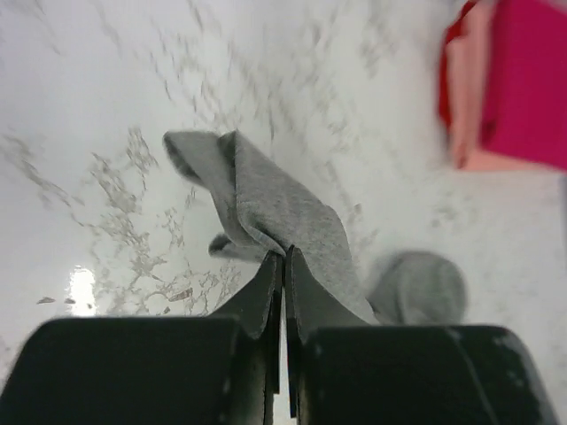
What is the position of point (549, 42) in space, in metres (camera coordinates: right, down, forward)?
(0.342, -0.225, 0.449)

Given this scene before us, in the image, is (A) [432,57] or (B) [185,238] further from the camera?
(A) [432,57]

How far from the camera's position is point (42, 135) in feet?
1.11

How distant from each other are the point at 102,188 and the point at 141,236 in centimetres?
6.3

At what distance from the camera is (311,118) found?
0.44m

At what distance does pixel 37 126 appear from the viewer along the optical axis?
1.110 ft

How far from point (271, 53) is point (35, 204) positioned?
308 millimetres

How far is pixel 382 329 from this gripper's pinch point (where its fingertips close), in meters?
0.12

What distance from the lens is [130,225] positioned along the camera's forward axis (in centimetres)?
36.1

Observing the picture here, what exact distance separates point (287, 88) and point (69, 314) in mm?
345

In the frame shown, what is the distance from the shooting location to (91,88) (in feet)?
1.17

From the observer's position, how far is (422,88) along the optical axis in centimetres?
50.2

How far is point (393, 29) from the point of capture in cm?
49.2

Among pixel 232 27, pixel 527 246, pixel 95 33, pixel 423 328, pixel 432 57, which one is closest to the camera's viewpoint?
pixel 423 328

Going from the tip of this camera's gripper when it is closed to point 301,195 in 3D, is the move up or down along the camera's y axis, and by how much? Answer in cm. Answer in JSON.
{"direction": "up", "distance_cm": 2.8}

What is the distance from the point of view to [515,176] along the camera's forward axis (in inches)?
21.82

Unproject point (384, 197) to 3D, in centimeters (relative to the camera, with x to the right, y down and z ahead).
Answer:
(12.9, -2.3, 46.7)

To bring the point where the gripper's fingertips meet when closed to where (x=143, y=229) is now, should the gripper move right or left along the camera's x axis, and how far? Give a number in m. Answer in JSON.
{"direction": "left", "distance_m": 0.151}

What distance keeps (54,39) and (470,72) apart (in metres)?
0.49

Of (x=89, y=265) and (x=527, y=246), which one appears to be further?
(x=527, y=246)

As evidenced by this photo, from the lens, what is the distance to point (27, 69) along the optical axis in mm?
338

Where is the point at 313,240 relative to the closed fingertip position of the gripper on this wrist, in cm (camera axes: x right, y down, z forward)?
(1.3, -0.6, 1.3)

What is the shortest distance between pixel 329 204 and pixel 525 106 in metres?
0.28

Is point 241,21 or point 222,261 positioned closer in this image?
point 222,261

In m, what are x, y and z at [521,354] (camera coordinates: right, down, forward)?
(0.022, 0.013, 0.032)

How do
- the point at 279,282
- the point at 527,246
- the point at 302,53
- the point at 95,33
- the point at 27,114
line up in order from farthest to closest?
the point at 527,246 > the point at 302,53 > the point at 95,33 > the point at 27,114 > the point at 279,282

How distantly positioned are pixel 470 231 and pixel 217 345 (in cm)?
55.7
